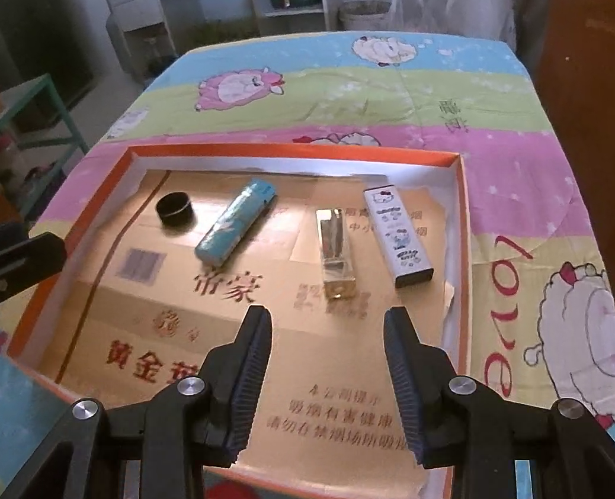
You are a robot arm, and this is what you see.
Q1. Tell me how far into the scene pixel (109, 252) sits, measured from the camera. (Unit: cm) A rough figure will do.
A1. 27

Q2. Which of these is closer to the viewer: pixel (530, 397) or pixel (231, 167)?
A2. pixel (530, 397)

Q3. Relative to the camera, is pixel (344, 176) nearer than pixel (175, 470)? Yes or no?
A3. No

Q4. pixel (556, 18) or pixel (131, 39) nearer to camera
A4. pixel (556, 18)

Q5. Distance between pixel (175, 470) and pixel (556, 18) please
(Unit: cm) A rough figure will do.
A5. 102

